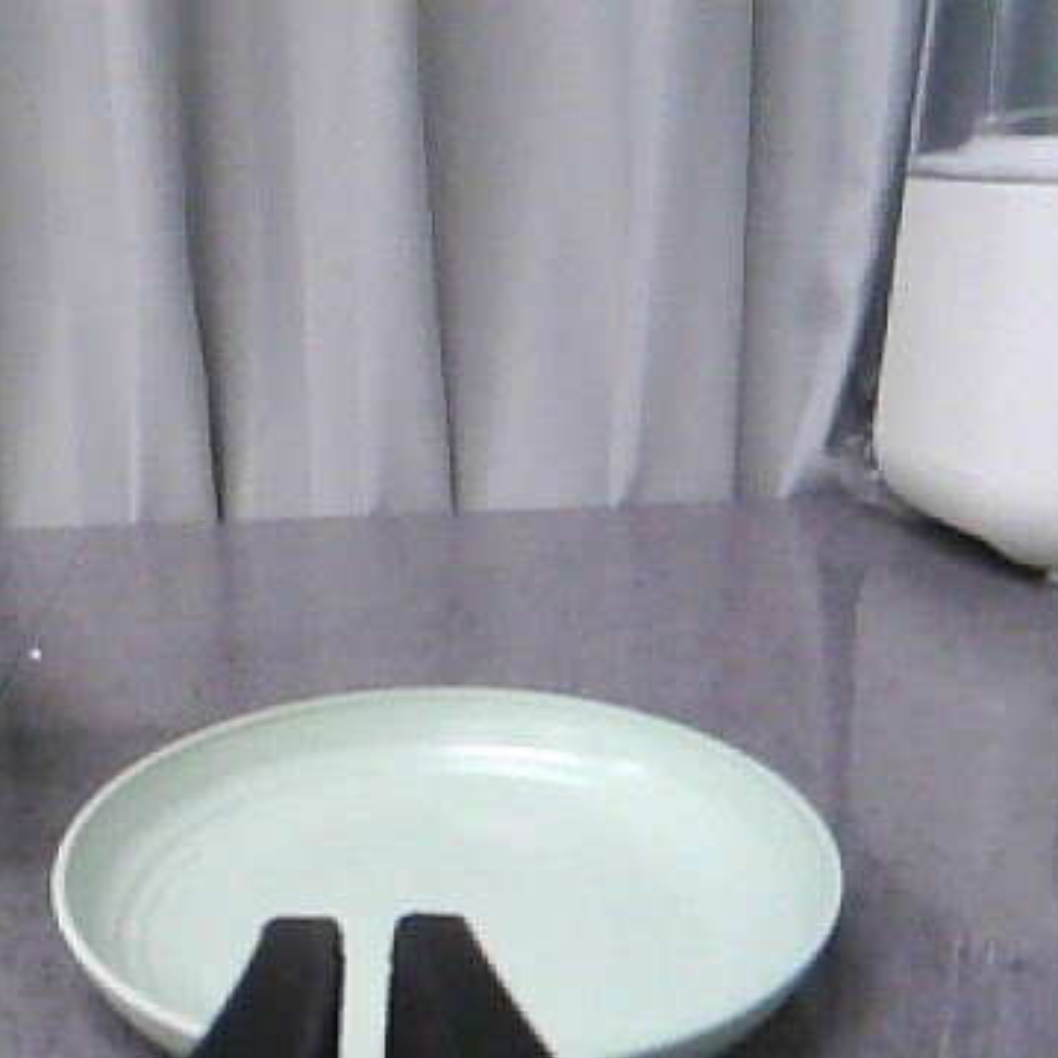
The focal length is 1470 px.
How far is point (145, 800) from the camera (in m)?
0.416
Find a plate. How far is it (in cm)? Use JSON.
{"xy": [642, 880], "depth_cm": 39.5}
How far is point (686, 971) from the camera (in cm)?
35.1
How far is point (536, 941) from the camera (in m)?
0.370
